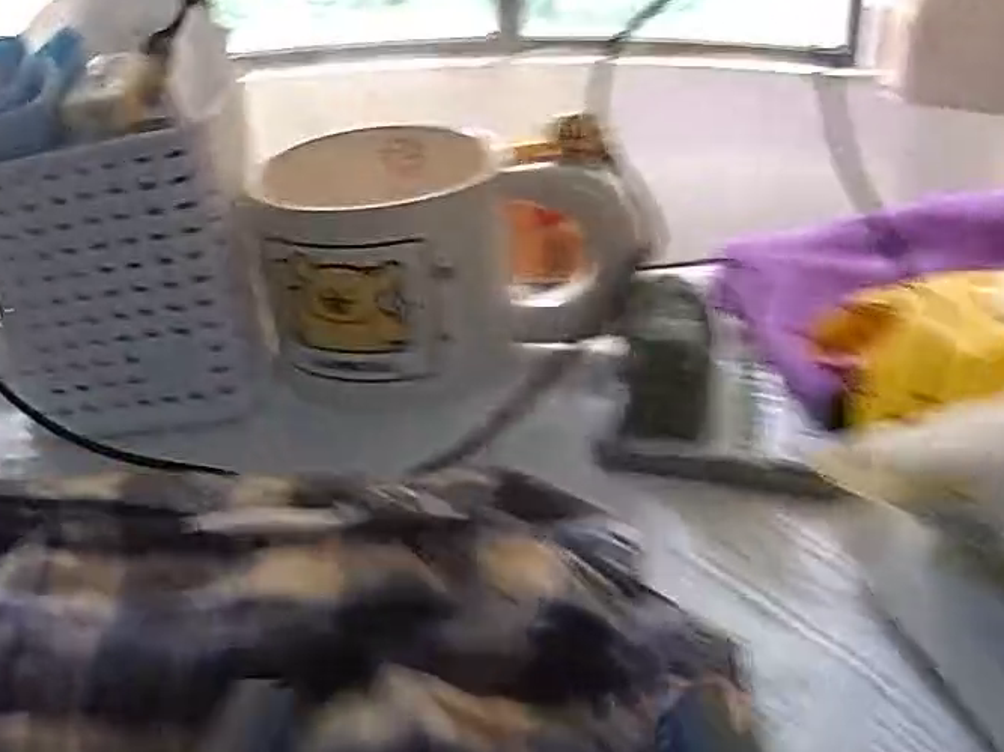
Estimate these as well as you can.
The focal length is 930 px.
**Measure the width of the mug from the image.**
13 cm.

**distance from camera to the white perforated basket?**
29 cm.

